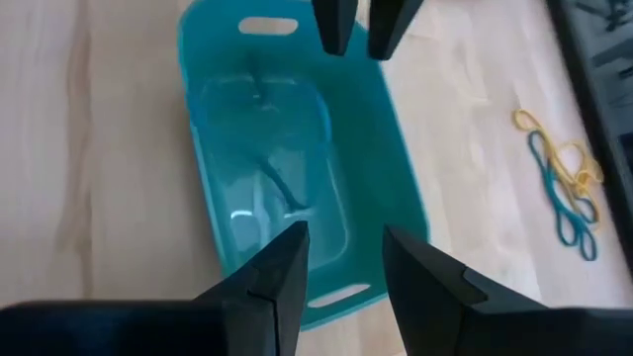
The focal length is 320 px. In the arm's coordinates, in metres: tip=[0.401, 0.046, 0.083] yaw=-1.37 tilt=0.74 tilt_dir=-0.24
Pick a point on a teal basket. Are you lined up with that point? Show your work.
Teal basket: pixel (300, 143)
Spot straight below the gripper: (278, 254)
Gap right in the image ≈ 0.010 m
Gap up in the image ≈ 0.071 m
Image right, in the arm's axes = (cos(yaw), sin(yaw)) = (cos(-1.37), sin(-1.37)) = (0.199, -0.980)
Image up, in the arm's axes = (-sin(yaw), cos(yaw)) = (0.980, 0.199)
Move = gap right × image right + gap up × image up = 0.010 × (0.199, -0.980) + 0.071 × (0.980, 0.199) = (0.072, 0.004) m
New position = tip + move = (0.401, 0.046) + (0.072, 0.004) = (0.473, 0.050) m
Distance to move = √(0.072² + 0.004²) = 0.072 m
Lined up (within 0.02 m)? 0.072 ≥ 0.02, so no
